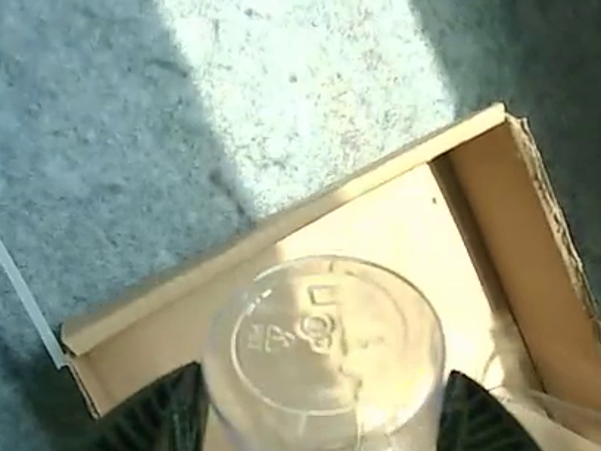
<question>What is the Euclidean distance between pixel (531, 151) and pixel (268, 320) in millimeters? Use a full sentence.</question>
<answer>Pixel (531, 151) and pixel (268, 320) sit about 129 millimetres from each other.</answer>
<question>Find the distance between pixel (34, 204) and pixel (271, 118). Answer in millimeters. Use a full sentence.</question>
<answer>The estimated distance from pixel (271, 118) to pixel (34, 204) is 83 millimetres.</answer>
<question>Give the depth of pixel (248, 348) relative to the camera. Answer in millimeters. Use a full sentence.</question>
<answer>The range from the camera to pixel (248, 348) is 121 millimetres.</answer>
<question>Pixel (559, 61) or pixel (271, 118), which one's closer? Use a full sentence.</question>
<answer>Of the two, pixel (271, 118) and pixel (559, 61), the one nearest the camera is pixel (271, 118).</answer>
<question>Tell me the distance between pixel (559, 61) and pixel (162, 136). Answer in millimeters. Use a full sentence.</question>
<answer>The segment joining pixel (559, 61) and pixel (162, 136) has a length of 157 millimetres.</answer>
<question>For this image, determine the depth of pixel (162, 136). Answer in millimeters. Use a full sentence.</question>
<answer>The estimated depth of pixel (162, 136) from the camera is 219 millimetres.</answer>
